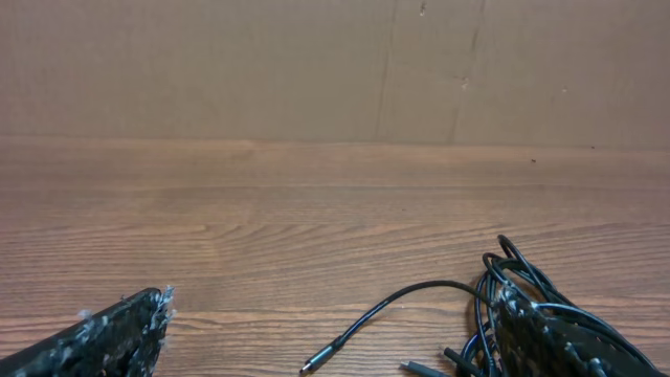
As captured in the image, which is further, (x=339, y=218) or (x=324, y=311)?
(x=339, y=218)

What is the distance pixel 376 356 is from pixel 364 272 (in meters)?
0.09

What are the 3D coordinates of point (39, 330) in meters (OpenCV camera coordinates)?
(-0.233, 0.111, 0.265)

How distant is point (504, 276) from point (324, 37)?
43.9 cm

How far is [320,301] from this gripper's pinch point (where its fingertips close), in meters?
0.22

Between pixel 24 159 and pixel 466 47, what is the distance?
2.343ft

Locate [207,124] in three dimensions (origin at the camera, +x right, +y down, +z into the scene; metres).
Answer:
(-0.224, -0.113, 0.593)

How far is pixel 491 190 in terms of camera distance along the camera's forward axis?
19.92 inches

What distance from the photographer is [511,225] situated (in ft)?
1.40

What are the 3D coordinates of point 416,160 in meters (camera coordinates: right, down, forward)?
(0.136, -0.048, 0.578)

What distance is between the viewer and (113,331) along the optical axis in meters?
0.07

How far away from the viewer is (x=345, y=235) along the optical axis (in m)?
0.39

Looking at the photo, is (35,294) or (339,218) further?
(339,218)

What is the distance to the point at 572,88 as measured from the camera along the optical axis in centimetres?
62.5

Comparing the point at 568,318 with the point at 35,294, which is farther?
the point at 35,294

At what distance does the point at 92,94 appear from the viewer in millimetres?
551

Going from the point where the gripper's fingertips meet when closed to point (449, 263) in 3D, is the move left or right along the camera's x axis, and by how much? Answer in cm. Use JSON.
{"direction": "right", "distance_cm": 12.2}

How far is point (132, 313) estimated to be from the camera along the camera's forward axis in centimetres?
8.0

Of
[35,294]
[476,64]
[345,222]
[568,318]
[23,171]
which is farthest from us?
[476,64]

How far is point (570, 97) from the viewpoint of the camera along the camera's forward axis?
63.3 cm

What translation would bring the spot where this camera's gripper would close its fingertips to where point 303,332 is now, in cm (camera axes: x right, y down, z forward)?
(-2.6, 8.4, 18.3)

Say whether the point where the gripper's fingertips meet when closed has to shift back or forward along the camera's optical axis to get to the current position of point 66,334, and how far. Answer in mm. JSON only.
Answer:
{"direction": "back", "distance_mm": 30}

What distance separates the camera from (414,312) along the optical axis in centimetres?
30.2

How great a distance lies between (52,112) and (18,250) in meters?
0.33

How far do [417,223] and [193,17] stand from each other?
44.9cm

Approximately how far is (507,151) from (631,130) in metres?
0.28

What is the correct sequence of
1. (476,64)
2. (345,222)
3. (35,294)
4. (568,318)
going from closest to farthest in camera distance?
(568,318) → (35,294) → (345,222) → (476,64)
